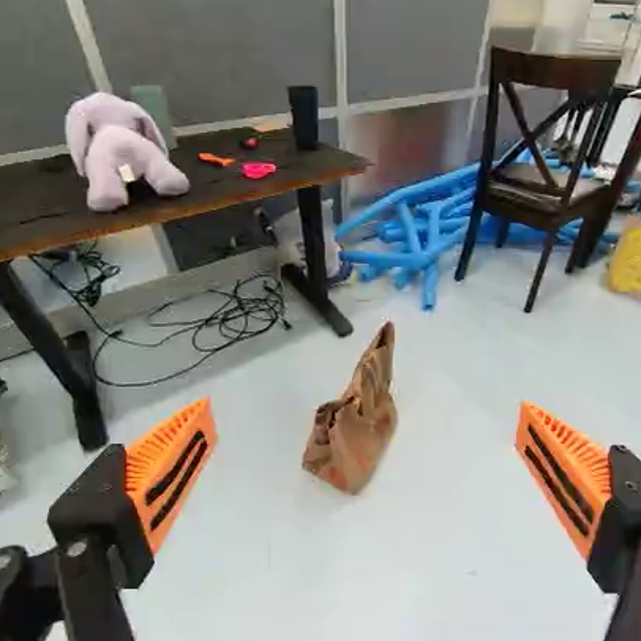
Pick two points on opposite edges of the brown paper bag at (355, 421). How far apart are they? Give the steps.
True span ≈ 40.1 cm
Edge pixels: (325, 480), (394, 349)
Apparent span = √((394 − 325)² + (480 − 349)²) = 148 px
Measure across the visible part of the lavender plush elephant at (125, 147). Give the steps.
True span ≈ 21.1 cm
Edge pixels: (75, 166), (161, 135)
Apparent span = √((161 − 75)² + (166 − 135)²) = 91 px
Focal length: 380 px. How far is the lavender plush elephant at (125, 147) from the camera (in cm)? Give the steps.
Distance from the camera = focal length × true span / apparent span = 380 × 21.1 / 91 = 88.1 cm
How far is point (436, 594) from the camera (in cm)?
84.5
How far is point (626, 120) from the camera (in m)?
3.512
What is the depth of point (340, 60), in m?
1.452
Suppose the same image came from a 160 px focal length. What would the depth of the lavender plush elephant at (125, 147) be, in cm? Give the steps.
Distance from the camera = focal length × true span / apparent span = 160 × 21.1 / 91 = 37.1 cm
